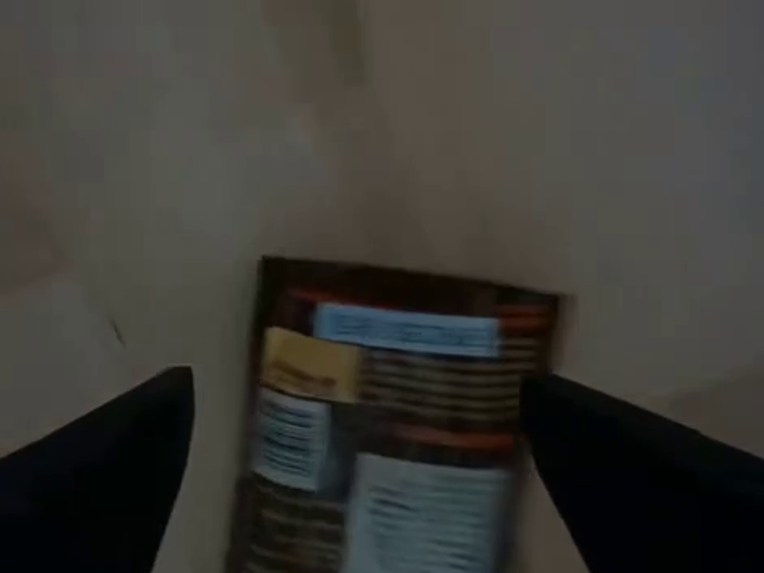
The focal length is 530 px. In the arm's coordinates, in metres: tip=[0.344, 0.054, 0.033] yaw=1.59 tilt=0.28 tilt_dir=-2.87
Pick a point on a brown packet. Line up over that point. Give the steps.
Brown packet: at (393, 430)
Spot straight below the gripper: (362, 357)
Offset right in the picture ≈ 0.008 m
Offset up in the picture ≈ -0.020 m
Picture right, in the arm's axes = (cos(yaw), sin(yaw)) = (cos(1.59), sin(1.59)) = (-0.019, 1.000)
Picture up, in the arm's axes = (-sin(yaw), cos(yaw)) = (-1.000, -0.019)
Move = offset right × picture right + offset up × picture up = 0.008 × (-0.019, 1.000) + (-0.020) × (-1.000, -0.019) = (0.020, 0.008) m
Goal = tip + move = (0.344, 0.054) + (0.020, 0.008) = (0.364, 0.062) m
Length of the move = √(0.020² + 0.008²) = 0.022 m
Lined up already (within 0.02 m)? 0.022 ≥ 0.02, so no
